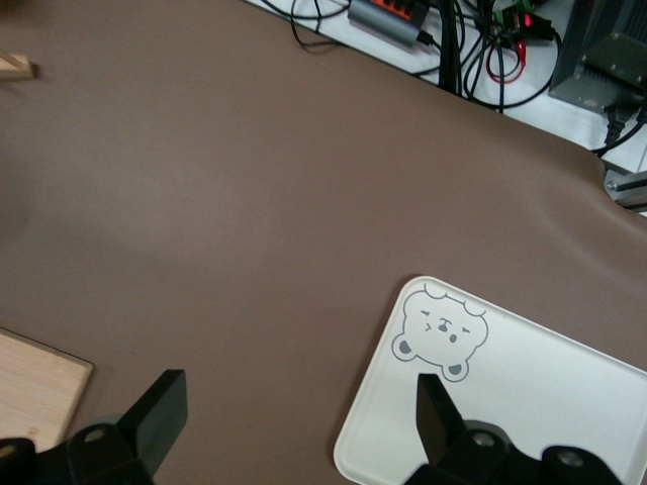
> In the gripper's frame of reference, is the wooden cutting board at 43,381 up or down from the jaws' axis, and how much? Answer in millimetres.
118 millimetres down.
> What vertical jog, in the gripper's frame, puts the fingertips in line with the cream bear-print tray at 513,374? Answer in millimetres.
128 millimetres down.
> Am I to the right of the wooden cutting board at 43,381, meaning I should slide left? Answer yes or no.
Yes.
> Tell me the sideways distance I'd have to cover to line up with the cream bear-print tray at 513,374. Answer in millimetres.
246 millimetres right.
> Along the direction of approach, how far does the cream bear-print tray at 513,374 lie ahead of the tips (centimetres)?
Approximately 32.0 centimetres.
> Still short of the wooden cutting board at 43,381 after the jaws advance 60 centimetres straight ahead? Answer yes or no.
No.
